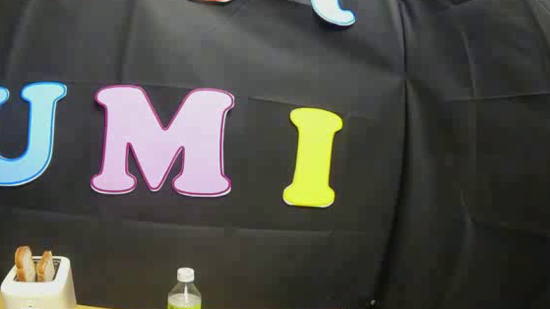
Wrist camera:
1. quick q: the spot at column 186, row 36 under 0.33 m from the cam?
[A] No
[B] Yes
A
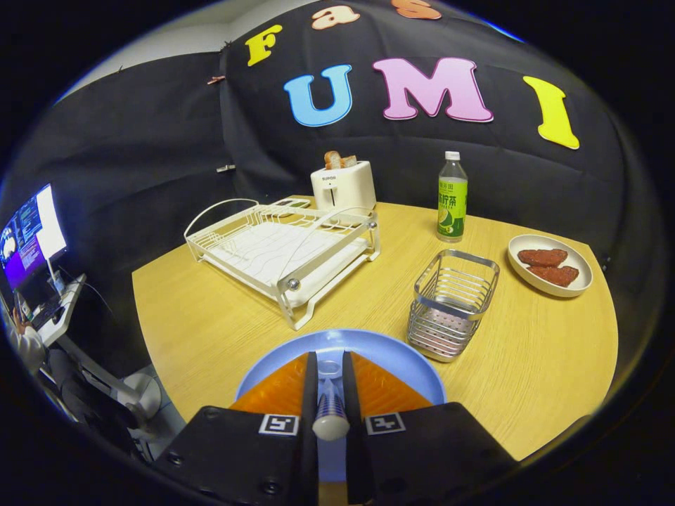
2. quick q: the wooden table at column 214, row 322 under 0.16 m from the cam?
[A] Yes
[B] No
B
